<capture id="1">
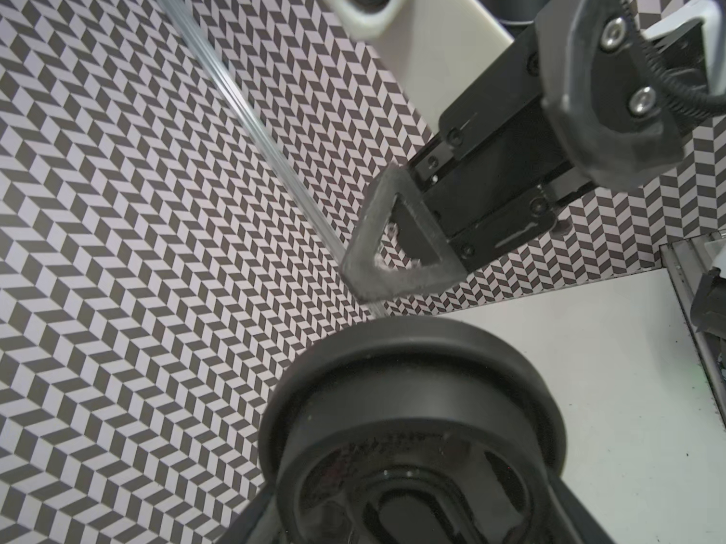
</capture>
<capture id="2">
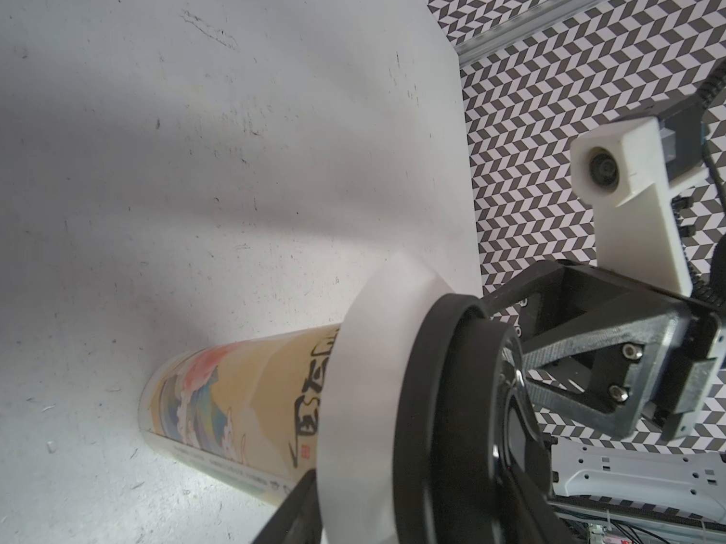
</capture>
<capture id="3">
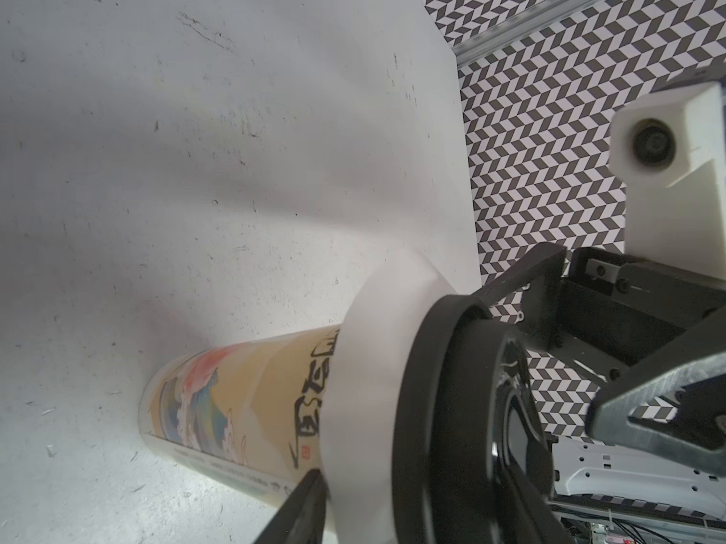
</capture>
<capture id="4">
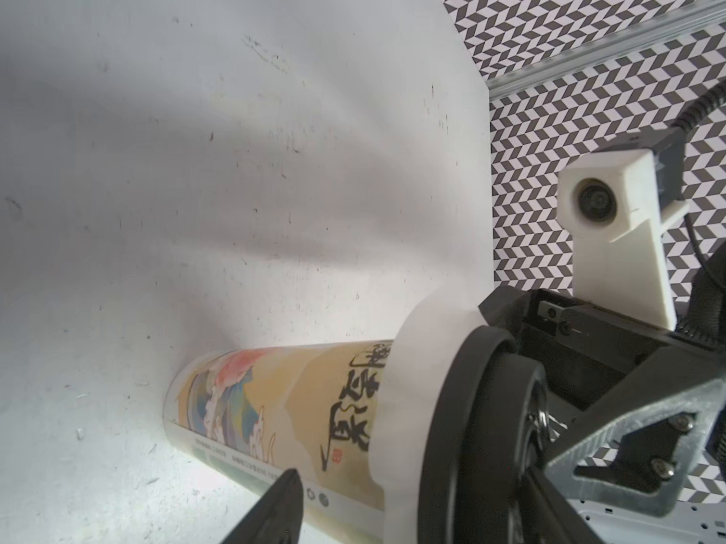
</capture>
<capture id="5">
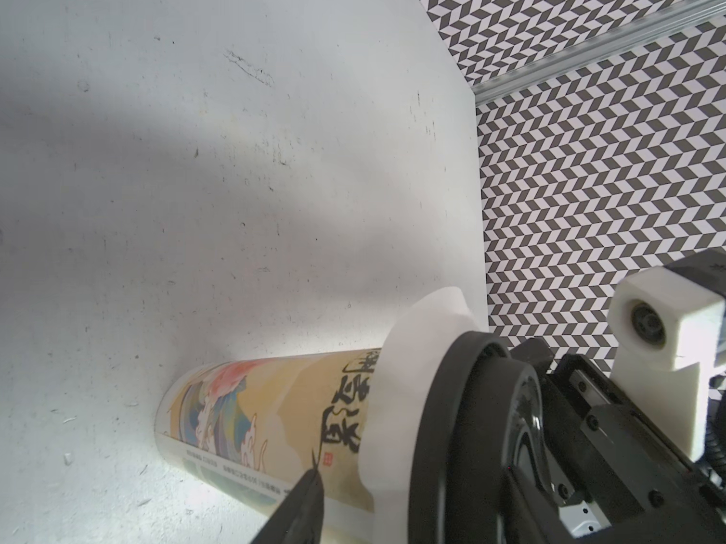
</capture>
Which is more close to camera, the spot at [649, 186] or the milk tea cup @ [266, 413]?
The milk tea cup @ [266, 413]
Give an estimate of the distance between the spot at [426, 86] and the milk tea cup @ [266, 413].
0.583 m
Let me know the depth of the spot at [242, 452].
0.129 m
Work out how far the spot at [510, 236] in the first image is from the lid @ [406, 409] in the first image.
0.114 m
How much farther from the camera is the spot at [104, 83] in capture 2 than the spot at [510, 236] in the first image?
0.038 m
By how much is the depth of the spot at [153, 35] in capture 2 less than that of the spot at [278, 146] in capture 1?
0.616 m
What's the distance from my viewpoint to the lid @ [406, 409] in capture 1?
0.071 m
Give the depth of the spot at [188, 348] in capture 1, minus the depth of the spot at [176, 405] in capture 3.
0.442 m
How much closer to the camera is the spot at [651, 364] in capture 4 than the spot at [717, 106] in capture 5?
0.431 m
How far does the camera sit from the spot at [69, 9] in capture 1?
0.579 m
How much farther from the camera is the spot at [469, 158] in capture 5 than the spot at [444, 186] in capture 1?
0.572 m
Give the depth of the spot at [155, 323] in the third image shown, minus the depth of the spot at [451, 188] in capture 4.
-0.410 m
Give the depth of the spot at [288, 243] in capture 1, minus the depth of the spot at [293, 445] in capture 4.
0.729 m
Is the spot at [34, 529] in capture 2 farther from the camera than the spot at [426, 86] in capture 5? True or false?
False
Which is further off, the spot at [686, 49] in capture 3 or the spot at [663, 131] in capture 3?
The spot at [686, 49] in capture 3
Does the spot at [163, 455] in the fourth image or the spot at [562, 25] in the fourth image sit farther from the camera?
The spot at [562, 25] in the fourth image
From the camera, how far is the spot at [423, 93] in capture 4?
0.518 m
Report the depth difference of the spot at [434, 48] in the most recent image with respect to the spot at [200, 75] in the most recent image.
0.402 m
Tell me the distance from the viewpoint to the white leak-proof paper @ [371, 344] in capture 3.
0.090 m
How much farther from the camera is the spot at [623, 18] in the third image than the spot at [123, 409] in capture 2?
0.426 m
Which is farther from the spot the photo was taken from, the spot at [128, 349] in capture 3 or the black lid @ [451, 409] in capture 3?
The spot at [128, 349] in capture 3
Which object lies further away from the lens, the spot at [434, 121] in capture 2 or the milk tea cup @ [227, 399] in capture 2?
The spot at [434, 121] in capture 2
